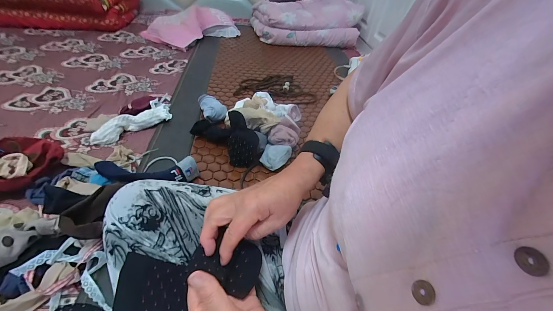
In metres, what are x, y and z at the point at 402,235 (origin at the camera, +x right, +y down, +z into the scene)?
(0.080, 0.051, 0.149)

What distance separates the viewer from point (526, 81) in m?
0.125

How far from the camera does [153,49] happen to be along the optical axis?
1.159 meters

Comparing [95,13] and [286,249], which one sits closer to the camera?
[286,249]

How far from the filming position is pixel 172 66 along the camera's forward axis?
1033 mm

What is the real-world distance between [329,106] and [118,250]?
374mm

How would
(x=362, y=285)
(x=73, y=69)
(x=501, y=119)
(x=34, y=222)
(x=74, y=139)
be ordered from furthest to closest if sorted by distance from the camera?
(x=73, y=69)
(x=74, y=139)
(x=34, y=222)
(x=362, y=285)
(x=501, y=119)

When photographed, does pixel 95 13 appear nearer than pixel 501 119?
No

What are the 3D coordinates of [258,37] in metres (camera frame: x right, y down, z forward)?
(-0.102, -0.679, 1.353)

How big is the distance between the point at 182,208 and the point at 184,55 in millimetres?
995

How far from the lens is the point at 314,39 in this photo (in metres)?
1.283

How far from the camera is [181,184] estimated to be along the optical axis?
0.391 metres

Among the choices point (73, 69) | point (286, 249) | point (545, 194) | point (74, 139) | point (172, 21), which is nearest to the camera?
point (545, 194)

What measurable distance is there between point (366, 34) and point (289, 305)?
4.698 feet

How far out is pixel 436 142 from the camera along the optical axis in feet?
0.497

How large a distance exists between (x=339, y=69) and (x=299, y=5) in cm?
67.1

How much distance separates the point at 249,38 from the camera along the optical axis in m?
1.339

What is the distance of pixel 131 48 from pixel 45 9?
1.498 ft

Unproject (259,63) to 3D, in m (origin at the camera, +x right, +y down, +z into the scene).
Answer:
(-0.078, -0.430, 1.105)

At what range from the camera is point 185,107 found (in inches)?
31.58

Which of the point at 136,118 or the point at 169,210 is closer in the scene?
the point at 169,210

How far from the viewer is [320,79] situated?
1.033m

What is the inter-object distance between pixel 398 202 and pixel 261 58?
1.126 m
